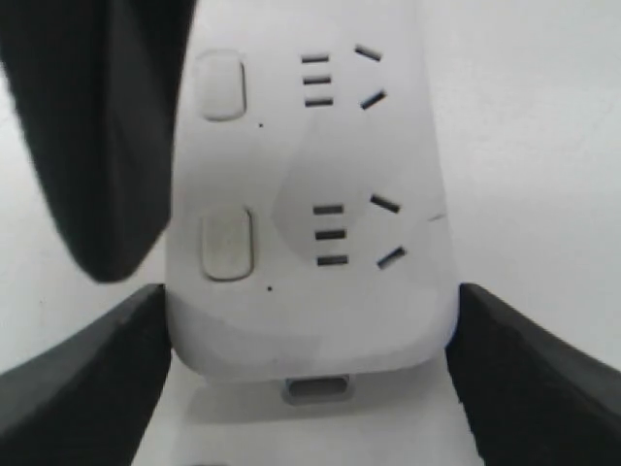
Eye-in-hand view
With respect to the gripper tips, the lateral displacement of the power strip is 0.1 centimetres left.
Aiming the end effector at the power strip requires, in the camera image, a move up.
